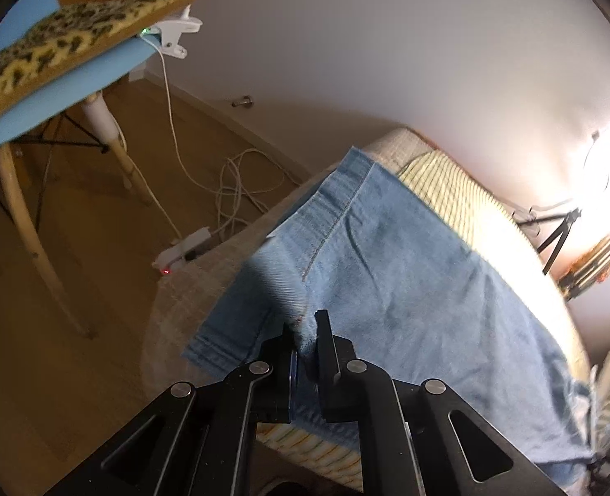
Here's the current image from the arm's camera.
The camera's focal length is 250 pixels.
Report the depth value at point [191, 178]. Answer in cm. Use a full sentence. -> The depth of point [191, 178] is 65.6 cm.
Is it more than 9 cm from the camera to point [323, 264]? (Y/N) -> Y
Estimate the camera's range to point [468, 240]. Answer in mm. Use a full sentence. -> The camera sees point [468, 240] at a depth of 266 mm.
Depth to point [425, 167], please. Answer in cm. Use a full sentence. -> Point [425, 167] has a depth from the camera of 34.5 cm.
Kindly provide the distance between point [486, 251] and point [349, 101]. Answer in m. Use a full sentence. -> Taking depth into account, point [486, 251] and point [349, 101] are 0.518 m apart.
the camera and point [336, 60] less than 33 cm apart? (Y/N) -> N
